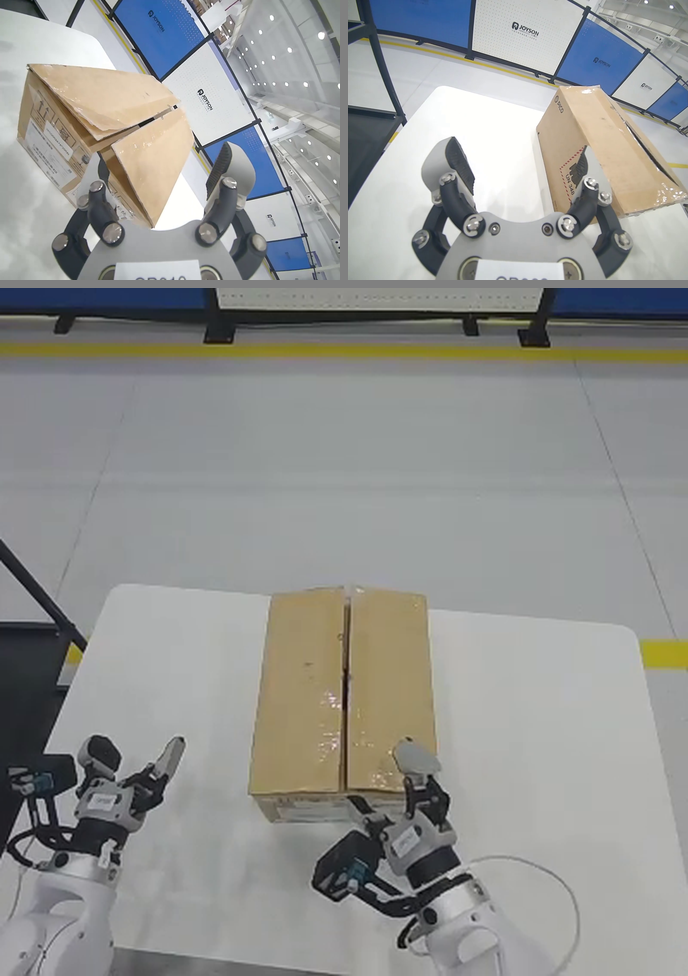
What depth would a depth sensor at the camera report for the box at pixel (x=600, y=149)? A rough figure will do. Don't use digits. Answer: Twenty-one centimetres.
Let me know the depth of point (x=553, y=81). A rough figure will do. Don't use digits. Answer: Two hundred forty-five centimetres.
is point (x=452, y=14) more distant from the lens than point (x=627, y=56)
(Y/N) Answer: N.
